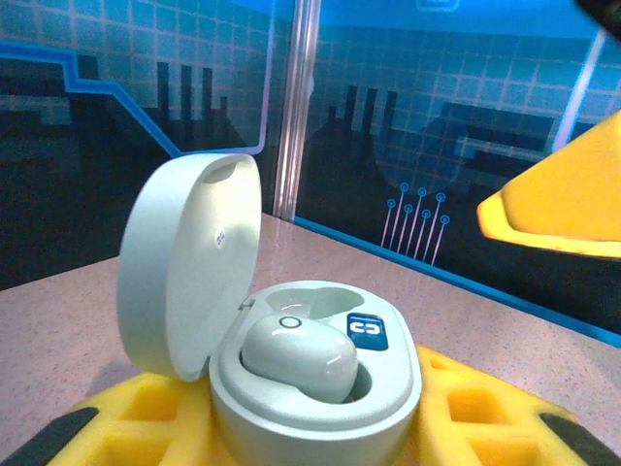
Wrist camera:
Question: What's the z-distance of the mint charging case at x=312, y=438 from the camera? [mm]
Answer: 54

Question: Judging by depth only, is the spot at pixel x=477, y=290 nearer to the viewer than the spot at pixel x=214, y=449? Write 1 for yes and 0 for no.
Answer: 0

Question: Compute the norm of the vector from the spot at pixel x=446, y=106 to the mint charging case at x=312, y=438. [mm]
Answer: 699

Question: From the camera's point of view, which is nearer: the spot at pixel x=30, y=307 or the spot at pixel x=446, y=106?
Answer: spot at pixel x=30, y=307

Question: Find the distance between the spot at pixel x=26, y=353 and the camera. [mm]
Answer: 387

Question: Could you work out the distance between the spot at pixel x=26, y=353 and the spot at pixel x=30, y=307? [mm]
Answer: 91

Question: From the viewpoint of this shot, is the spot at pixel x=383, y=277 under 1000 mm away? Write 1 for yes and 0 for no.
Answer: 1

